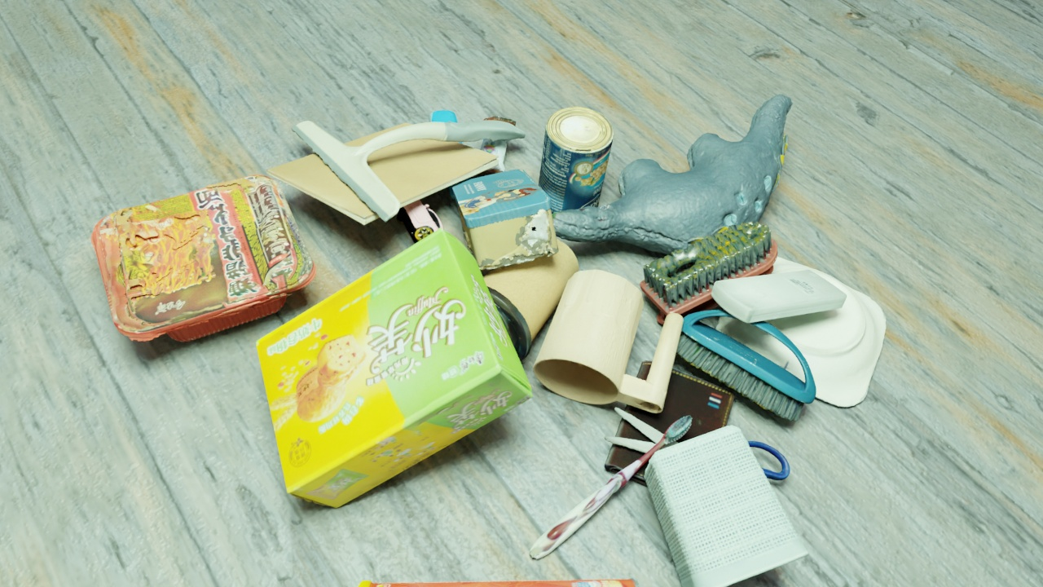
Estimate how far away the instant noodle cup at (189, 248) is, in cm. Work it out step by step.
Edge pixels: (104, 287), (298, 236)
Physical size across the view ≈ 20.1 cm
Size in pixels = √((298 - 104)² + (287 - 236)²) = 201 px
Focal length ≈ 750 px
Distance = focal length × physical size / size in pixels = 750 × 20.1 / 201 = 75.0 cm
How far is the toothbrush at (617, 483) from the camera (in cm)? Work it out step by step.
Edge pixels: (531, 558), (691, 417)
Physical size across the view ≈ 18.6 cm
Size in pixels = √((691 - 531)² + (558 - 417)²) = 213 px
Distance = focal length × physical size / size in pixels = 750 × 18.6 / 213 = 65.5 cm
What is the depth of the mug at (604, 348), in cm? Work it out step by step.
Edge pixels: (547, 329), (672, 370)
Physical size across the view ≈ 12.5 cm
Size in pixels = √((672 - 547)² + (370 - 329)²) = 132 px
Distance = focal length × physical size / size in pixels = 750 × 12.5 / 132 = 71.0 cm
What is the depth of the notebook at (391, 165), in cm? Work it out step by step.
Edge pixels: (267, 172), (496, 160)
Physical size across the view ≈ 25.4 cm
Size in pixels = √((496 - 267)² + (172 - 160)²) = 229 px
Distance = focal length × physical size / size in pixels = 750 × 25.4 / 229 = 83.2 cm
